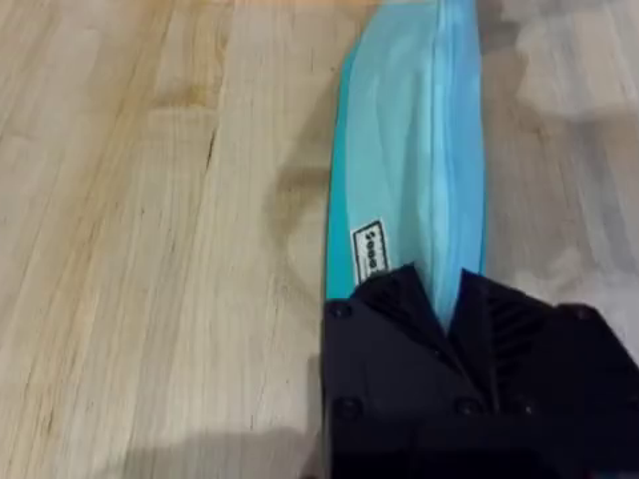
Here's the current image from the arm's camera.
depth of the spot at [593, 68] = 341 mm
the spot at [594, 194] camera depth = 296 mm
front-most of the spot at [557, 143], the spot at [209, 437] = The spot at [209, 437]
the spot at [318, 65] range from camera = 341 mm
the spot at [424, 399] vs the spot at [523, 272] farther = The spot at [523, 272]
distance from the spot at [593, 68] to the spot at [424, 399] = 312 mm
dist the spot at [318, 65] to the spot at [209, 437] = 248 mm
